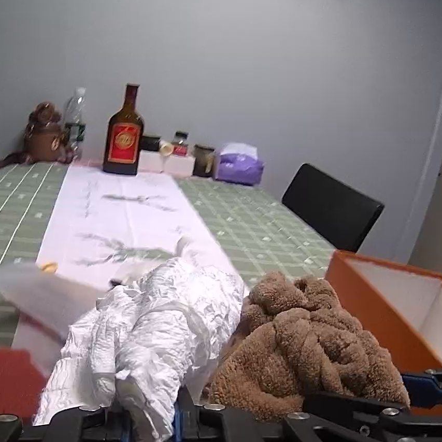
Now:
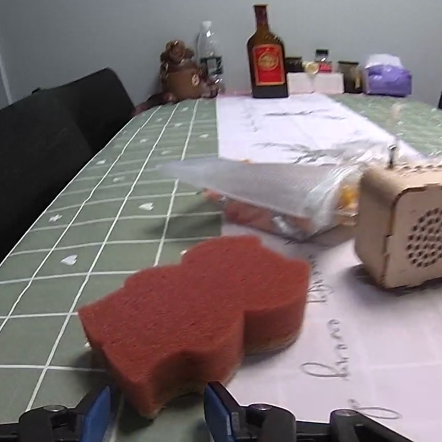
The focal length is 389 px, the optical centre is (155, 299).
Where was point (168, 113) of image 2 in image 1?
[19, 178]
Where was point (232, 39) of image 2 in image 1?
[100, 109]
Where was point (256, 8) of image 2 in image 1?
[129, 87]
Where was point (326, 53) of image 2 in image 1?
[185, 136]
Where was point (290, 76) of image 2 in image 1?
[143, 155]
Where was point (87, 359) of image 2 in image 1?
out of view
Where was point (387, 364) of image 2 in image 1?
out of view
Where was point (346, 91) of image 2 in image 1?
[195, 174]
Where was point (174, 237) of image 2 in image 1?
out of view
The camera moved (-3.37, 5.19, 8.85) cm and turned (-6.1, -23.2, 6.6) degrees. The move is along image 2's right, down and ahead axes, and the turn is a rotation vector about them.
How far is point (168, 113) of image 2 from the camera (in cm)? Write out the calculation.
In image 1: (19, 178)
Lens distortion: too large to triangulate
Depth by eye ≈ 80.1 cm
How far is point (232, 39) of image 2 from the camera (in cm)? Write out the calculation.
In image 1: (100, 109)
Lens distortion: too large to triangulate
Depth by eye ≈ 89.9 cm
